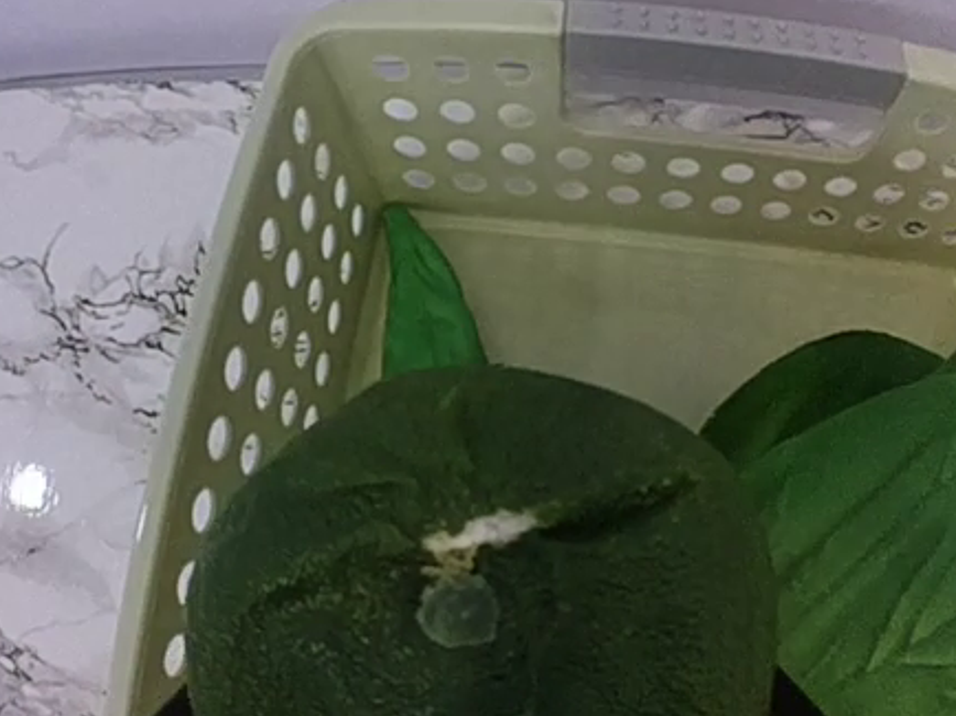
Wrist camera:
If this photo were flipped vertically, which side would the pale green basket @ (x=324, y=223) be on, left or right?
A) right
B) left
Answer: B
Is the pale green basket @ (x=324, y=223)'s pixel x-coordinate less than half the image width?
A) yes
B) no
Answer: A
